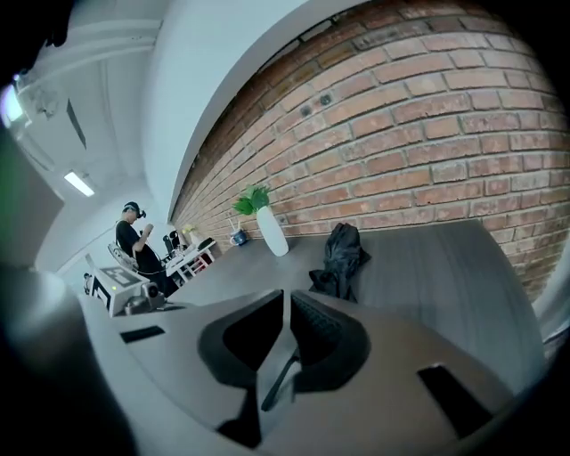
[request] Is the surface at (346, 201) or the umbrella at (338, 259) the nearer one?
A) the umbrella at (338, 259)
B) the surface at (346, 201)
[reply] A) the umbrella at (338, 259)
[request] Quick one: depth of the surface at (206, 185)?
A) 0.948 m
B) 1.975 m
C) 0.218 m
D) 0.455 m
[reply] A) 0.948 m
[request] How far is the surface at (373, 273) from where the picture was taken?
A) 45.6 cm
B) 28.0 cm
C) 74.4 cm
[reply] B) 28.0 cm
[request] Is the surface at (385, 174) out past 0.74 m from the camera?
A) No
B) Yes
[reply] A) No
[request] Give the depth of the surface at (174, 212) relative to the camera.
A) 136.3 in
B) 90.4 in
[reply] B) 90.4 in
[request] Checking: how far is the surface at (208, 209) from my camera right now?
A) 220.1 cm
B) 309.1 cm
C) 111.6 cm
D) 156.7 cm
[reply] C) 111.6 cm
